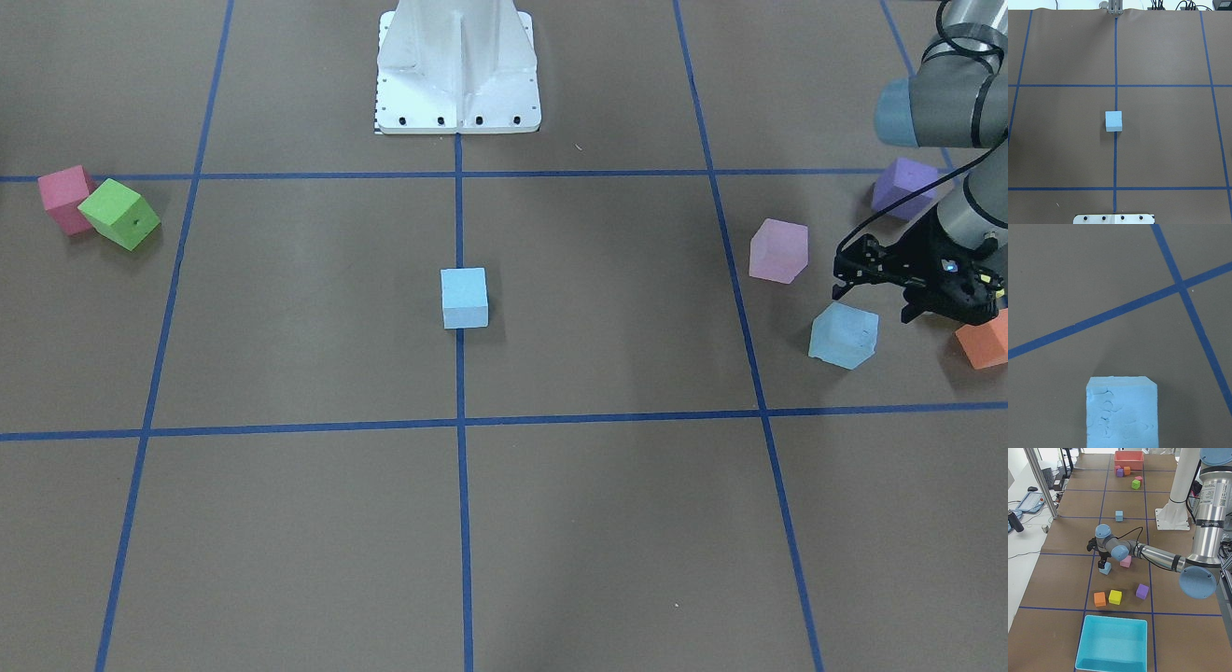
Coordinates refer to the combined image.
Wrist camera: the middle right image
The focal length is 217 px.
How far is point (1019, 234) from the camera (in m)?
0.245
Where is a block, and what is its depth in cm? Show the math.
Position in the image: (1122, 413)
Edges: (1086, 411), (1157, 411)
Size in the image = 1157 - 1086 = 71 px
Actual size ≈ 5.9 cm
Distance from the camera = focal length · actual size / size in the image = 217 · 5.9 / 71 = 18.0 cm
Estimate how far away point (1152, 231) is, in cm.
25.3
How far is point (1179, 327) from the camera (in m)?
0.249
